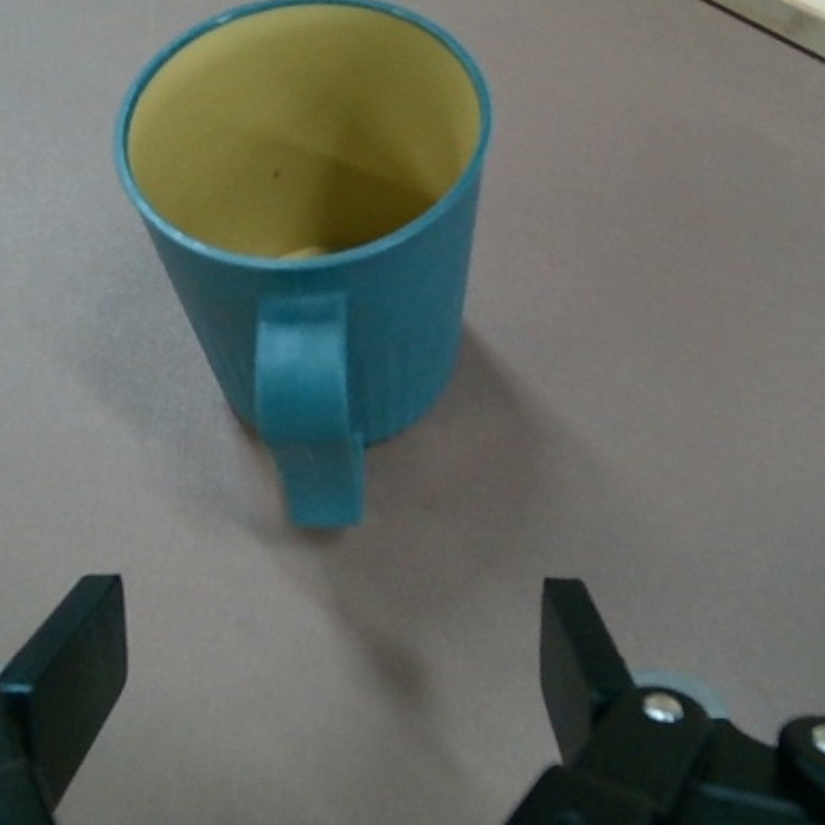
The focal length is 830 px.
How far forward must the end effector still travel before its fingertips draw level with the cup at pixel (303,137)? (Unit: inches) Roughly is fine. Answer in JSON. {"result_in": 3}
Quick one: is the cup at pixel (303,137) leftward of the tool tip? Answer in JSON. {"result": true}
